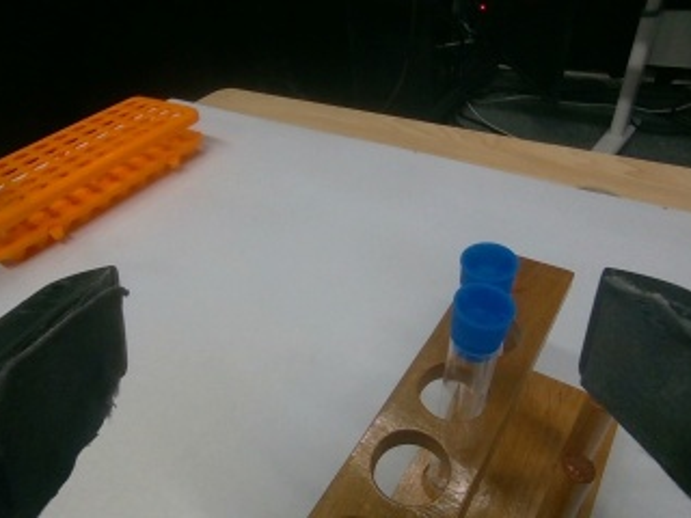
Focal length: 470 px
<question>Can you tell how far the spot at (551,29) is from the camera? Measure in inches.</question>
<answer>60.4 in</answer>
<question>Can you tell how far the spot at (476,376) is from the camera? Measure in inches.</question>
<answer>5.7 in</answer>
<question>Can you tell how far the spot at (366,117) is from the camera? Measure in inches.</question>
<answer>22.4 in</answer>
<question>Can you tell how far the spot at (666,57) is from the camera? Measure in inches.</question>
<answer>56.0 in</answer>
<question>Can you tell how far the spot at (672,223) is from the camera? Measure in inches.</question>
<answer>13.3 in</answer>
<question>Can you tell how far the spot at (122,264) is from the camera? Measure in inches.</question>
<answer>14.5 in</answer>
